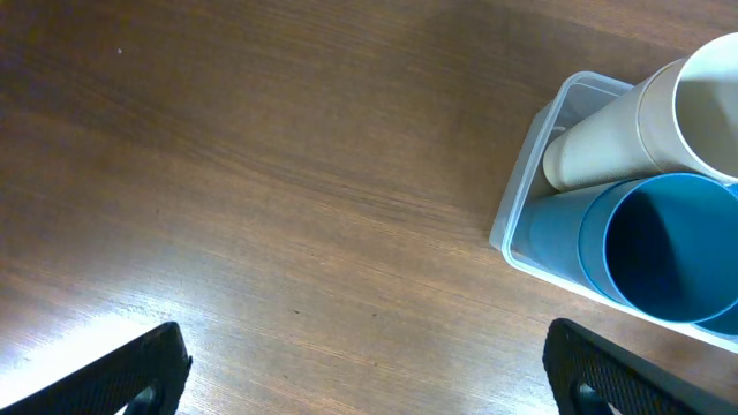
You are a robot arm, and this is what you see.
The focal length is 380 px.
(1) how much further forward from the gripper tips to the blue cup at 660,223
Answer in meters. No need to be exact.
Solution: about 0.18 meters
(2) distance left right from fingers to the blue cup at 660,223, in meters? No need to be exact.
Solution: 0.22 meters right
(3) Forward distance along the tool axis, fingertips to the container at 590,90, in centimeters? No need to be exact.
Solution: about 27 centimeters
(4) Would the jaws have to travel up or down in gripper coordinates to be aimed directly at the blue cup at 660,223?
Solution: down
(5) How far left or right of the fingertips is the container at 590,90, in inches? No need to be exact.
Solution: 8 inches right
